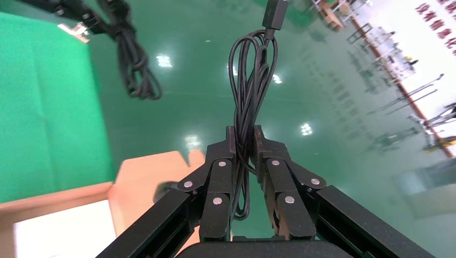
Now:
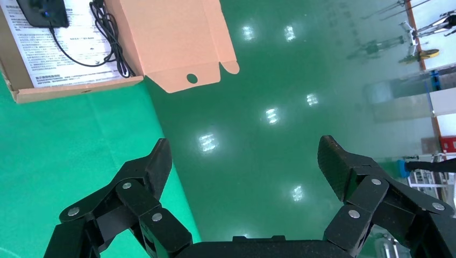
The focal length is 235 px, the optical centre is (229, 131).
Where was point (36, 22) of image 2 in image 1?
out of view
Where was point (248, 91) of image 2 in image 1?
out of view
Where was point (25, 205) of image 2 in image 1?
out of view
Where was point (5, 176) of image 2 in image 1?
out of view
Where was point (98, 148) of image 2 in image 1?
out of view
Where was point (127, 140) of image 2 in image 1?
out of view
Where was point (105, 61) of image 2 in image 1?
out of view
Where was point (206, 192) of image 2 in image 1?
out of view
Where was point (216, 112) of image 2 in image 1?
out of view
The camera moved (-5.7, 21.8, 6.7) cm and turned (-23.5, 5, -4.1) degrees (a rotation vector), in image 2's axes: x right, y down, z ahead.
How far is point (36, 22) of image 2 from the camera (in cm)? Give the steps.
Match in image 1: out of view, so can't triangulate
Estimated depth ≈ 34.8 cm
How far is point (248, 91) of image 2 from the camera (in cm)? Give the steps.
Match in image 1: out of view, so can't triangulate
Estimated depth ≈ 67.2 cm
